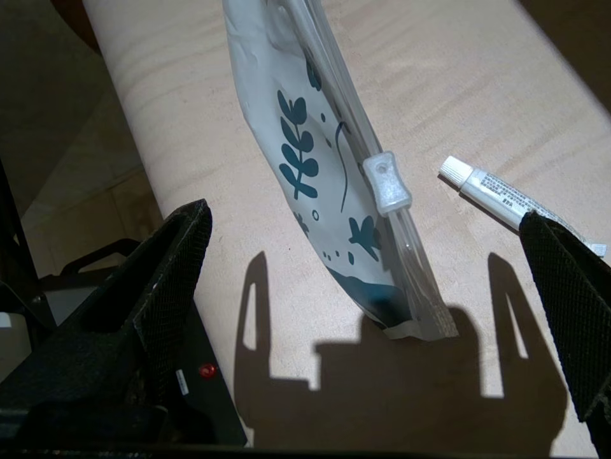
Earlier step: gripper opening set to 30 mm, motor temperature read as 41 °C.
Q1. For this image, determine the depth of the small white tube near [516, 203]. Report lengths in cm. Roughly is fine. Tell me briefly.
A1. Estimated at 17 centimetres.

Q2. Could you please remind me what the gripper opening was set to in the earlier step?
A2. The gripper opening was set to 30 mm.

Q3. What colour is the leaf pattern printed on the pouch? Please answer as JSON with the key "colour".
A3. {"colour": "dark teal"}

Q4. Which is farther out, pixel [293, 229] or pixel [60, 39]? Tell me briefly.
A4. Probably pixel [60, 39].

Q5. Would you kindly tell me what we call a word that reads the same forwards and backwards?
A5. A palindrome

Q6. Is it pixel [63, 205] or pixel [540, 170] that's farther from the camera? Tell me briefly.
A6. Pixel [63, 205] is further away.

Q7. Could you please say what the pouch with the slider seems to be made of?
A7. The pouch seems to be made of thin, flexible plastic.

Q8. Tell me how far into the scene pixel [174, 147] sits, measured from the camera. Report lengths in cm. Roughly is fine. Tell me briefly.
A8. 22 centimetres.

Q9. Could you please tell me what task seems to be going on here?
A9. The gripper seems to be getting ready to handle a zip pouch and a small tube, perhaps to put the tube inside.

